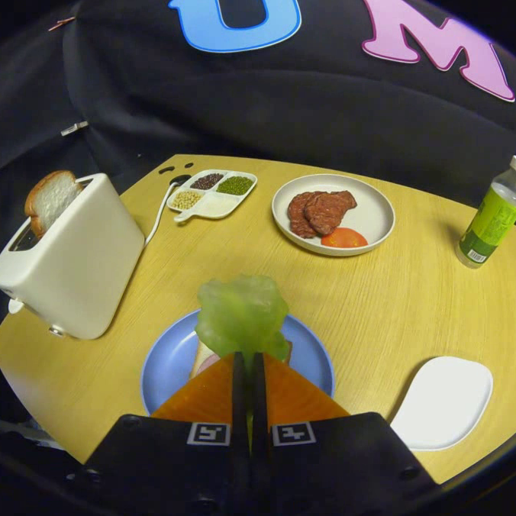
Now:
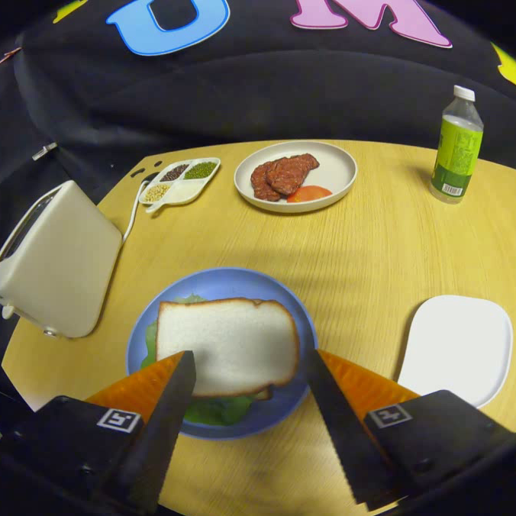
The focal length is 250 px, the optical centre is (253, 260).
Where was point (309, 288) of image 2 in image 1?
[331, 333]
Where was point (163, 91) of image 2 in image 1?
[213, 91]
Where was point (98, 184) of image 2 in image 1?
[121, 171]
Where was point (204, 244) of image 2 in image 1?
[232, 268]
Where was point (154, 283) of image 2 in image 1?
[174, 299]
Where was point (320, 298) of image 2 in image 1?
[340, 344]
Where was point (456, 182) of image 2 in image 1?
[483, 250]
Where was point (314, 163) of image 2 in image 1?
[353, 203]
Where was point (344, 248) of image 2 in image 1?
[369, 298]
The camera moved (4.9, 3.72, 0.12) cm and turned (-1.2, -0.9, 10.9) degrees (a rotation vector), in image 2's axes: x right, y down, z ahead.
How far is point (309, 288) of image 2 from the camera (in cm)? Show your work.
In image 1: (331, 333)
Lens distortion: too large to triangulate
Depth ~ 27.1 cm
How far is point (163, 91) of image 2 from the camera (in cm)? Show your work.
In image 1: (213, 91)
Lens distortion: too large to triangulate
Depth ~ 47.6 cm
